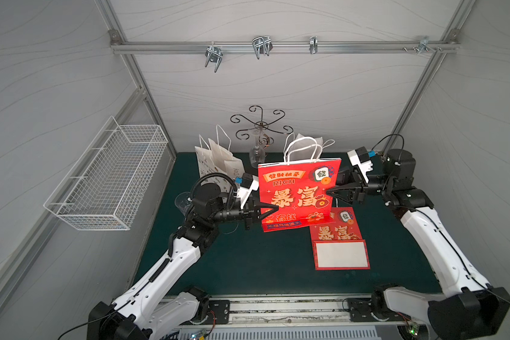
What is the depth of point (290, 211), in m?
0.656
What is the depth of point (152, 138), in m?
0.726
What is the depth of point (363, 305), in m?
0.759
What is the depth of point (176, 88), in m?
0.973
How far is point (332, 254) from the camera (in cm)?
87.2
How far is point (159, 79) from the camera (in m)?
0.935
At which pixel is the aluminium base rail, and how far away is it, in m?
(342, 311), 0.761 m
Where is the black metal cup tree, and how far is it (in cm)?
(261, 127), 88.9 cm
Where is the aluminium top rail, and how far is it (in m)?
(116, 47), 0.783 m
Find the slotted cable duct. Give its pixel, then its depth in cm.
(241, 334), 71.3 cm
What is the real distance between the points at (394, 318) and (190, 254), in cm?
70.3
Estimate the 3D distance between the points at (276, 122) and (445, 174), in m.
0.677
